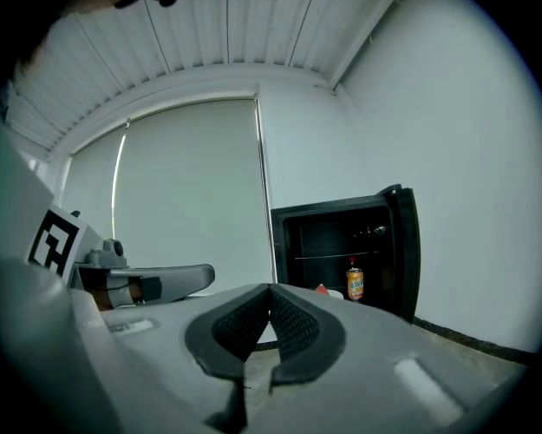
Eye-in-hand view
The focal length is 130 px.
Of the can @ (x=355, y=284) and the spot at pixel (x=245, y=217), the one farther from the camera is the spot at pixel (x=245, y=217).
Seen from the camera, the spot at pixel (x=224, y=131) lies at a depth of one hundred thirteen centimetres.
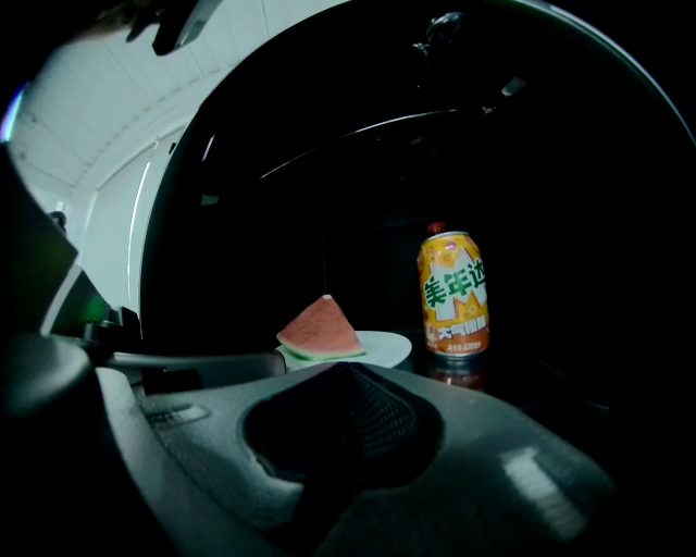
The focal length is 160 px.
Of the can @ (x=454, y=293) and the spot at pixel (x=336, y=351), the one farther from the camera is the spot at pixel (x=336, y=351).
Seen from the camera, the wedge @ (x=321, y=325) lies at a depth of sixteen centimetres.
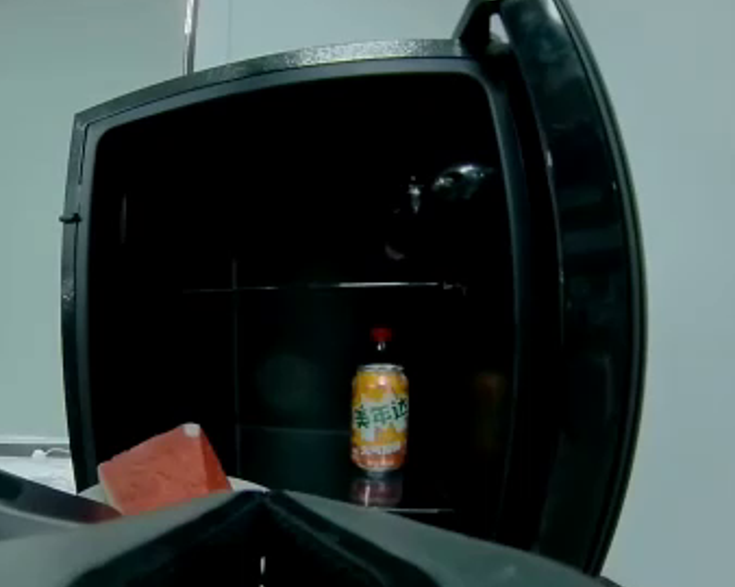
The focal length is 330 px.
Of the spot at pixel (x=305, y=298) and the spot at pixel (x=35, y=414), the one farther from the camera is the spot at pixel (x=35, y=414).
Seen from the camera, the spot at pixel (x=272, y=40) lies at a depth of eighty-four centimetres.
